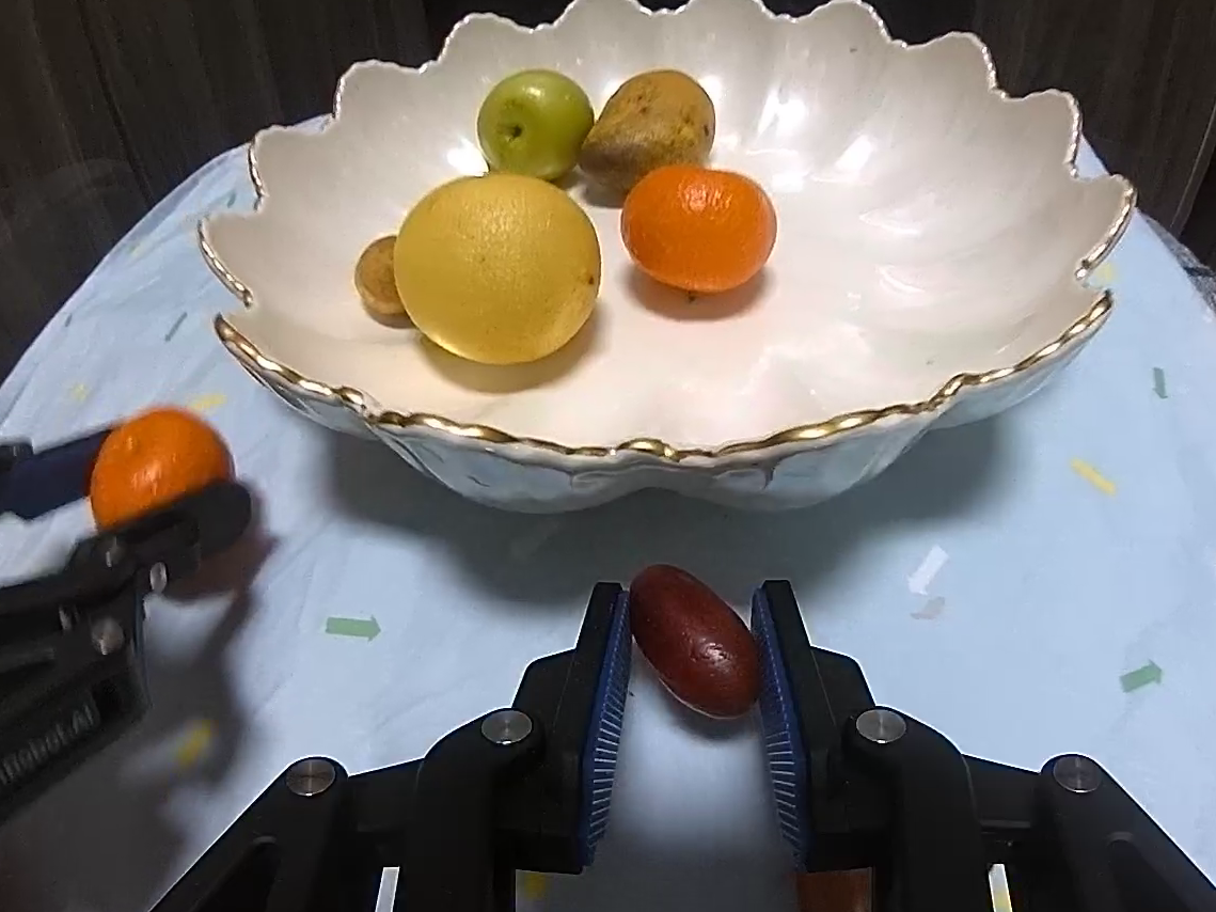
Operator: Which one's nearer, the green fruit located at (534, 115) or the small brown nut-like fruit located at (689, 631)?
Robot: the small brown nut-like fruit
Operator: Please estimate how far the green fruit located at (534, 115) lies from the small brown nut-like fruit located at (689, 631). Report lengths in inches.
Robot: 8 inches
